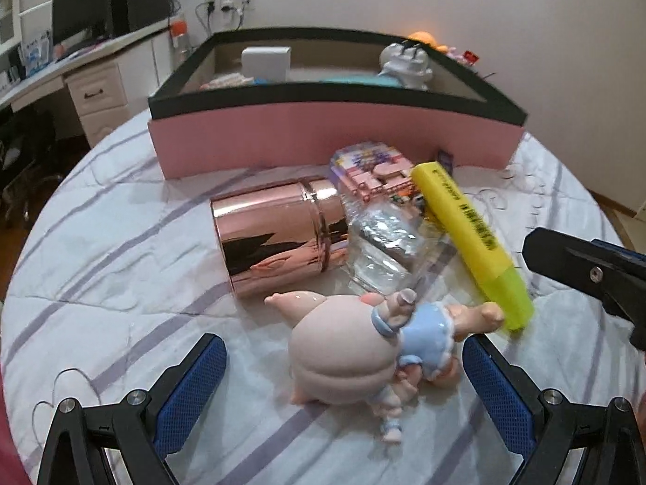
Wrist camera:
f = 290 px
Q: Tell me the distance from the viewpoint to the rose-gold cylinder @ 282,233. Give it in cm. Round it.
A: 11 centimeters
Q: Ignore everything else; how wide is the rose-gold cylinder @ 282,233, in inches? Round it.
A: 2 inches
